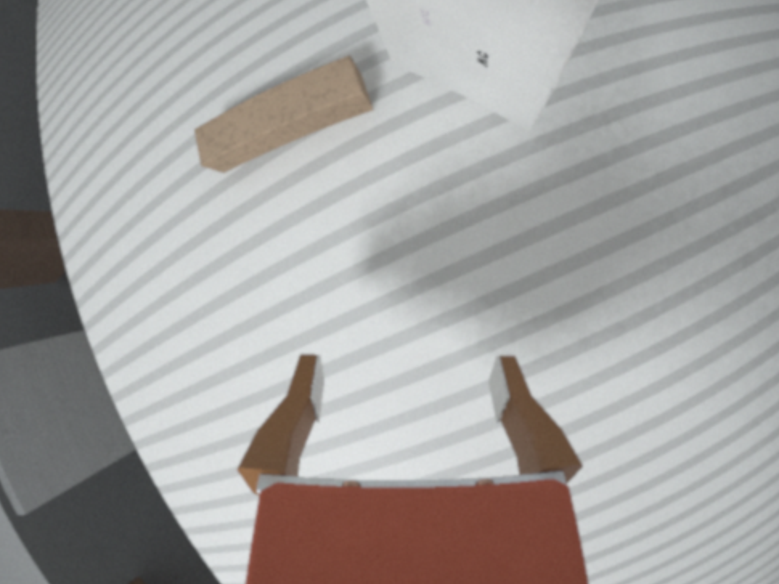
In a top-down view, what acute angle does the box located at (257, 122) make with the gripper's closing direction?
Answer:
Around 17°
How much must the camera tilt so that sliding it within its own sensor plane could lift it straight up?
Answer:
Around 79°
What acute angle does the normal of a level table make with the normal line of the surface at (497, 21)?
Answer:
Around 90°
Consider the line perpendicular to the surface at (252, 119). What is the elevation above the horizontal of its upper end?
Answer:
Around 90°
